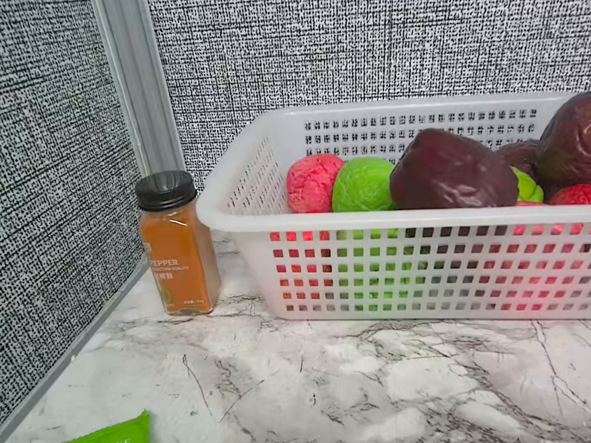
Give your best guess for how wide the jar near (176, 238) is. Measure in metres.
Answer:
0.05 m
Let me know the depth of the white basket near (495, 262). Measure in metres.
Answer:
0.25 m
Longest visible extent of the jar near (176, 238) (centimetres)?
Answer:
11 cm
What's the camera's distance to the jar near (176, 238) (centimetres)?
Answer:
29 cm
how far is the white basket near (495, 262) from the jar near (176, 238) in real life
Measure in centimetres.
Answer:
22 cm
